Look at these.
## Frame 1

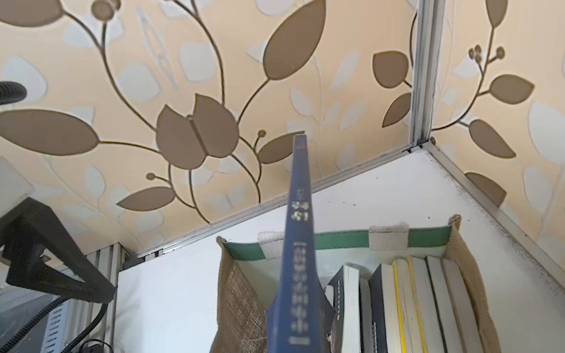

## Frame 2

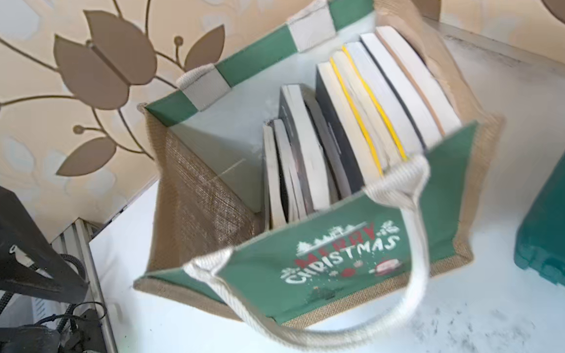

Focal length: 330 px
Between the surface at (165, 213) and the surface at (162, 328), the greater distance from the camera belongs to the surface at (162, 328).
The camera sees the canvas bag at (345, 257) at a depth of 27.2 centimetres.
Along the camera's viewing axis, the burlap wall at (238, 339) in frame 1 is 38.2 centimetres out.
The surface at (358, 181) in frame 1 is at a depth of 71.1 centimetres.
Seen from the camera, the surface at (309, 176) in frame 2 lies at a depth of 27.2 centimetres.
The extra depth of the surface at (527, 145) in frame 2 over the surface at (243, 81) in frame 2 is 7.4 centimetres.
